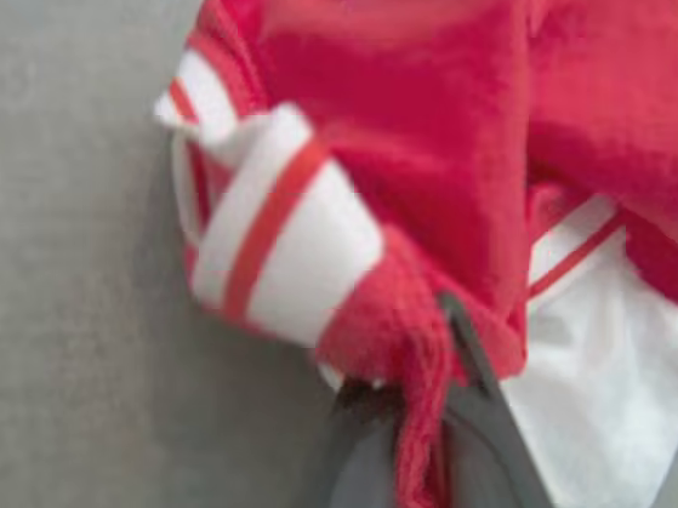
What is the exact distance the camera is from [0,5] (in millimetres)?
171

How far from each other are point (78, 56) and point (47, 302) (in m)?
0.076

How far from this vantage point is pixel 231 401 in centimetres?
14.2

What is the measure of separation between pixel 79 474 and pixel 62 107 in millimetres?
91

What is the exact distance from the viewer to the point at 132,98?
172mm

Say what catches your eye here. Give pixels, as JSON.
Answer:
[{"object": "garment", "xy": [493, 133]}]

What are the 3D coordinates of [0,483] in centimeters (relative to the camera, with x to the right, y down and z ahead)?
(-6.0, 4.1, 11.6)

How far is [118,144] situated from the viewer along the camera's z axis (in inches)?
6.37

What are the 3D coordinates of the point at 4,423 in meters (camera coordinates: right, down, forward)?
(-0.061, 0.031, 0.121)

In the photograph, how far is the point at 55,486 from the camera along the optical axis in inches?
4.71

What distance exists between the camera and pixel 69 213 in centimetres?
14.6

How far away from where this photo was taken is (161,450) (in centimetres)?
13.1

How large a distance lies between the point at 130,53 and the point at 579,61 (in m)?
0.127

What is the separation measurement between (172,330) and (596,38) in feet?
0.384

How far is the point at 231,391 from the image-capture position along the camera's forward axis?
14.3 centimetres
